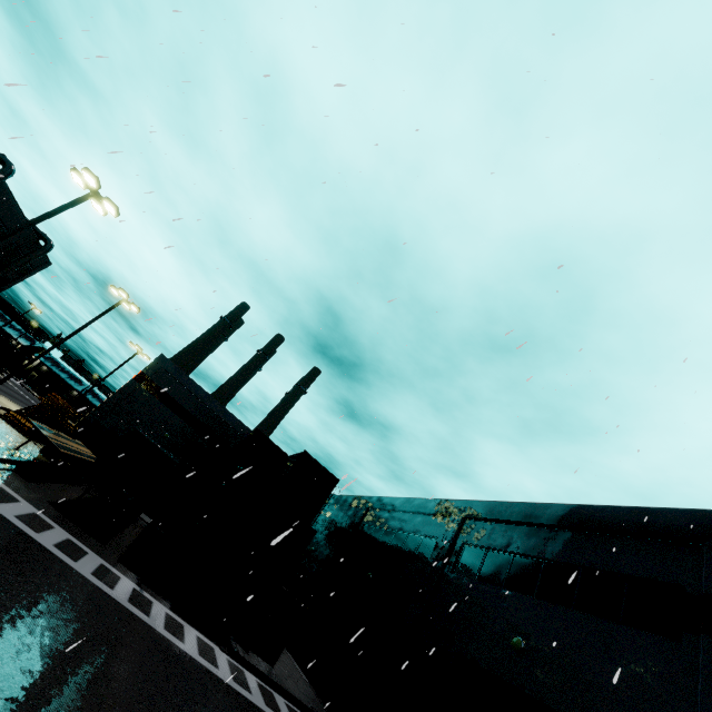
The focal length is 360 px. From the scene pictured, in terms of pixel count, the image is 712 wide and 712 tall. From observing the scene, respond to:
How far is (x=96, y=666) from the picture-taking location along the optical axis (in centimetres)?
691

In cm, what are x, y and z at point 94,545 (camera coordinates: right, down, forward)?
(-996, 721, 1353)

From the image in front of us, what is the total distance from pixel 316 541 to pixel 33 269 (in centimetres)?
5509

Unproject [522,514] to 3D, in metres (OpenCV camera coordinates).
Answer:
(7.32, 6.98, 15.66)

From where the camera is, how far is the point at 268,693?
505 inches

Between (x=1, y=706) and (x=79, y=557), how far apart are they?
26.3 ft

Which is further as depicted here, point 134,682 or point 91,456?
point 91,456

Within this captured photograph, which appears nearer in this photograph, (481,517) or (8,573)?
(8,573)

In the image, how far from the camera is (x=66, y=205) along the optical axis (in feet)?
50.5

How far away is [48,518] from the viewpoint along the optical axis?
12.4 metres

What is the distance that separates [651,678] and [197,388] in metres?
35.7

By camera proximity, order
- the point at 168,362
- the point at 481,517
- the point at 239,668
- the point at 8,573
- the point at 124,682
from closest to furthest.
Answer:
the point at 124,682 → the point at 8,573 → the point at 239,668 → the point at 481,517 → the point at 168,362

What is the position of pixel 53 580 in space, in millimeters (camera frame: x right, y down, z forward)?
(-7457, 5534, 8789)

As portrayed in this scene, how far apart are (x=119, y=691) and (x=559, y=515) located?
14625 mm

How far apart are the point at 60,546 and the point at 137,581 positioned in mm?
3729

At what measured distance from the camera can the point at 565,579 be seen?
41.3 ft

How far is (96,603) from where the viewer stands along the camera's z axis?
30.6 ft

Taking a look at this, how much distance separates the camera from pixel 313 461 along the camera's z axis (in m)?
19.0

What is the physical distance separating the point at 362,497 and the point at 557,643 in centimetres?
1988

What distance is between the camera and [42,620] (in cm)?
701

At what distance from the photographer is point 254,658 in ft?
47.3

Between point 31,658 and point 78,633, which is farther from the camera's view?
point 78,633

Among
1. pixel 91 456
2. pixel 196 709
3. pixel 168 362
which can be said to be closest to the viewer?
pixel 196 709
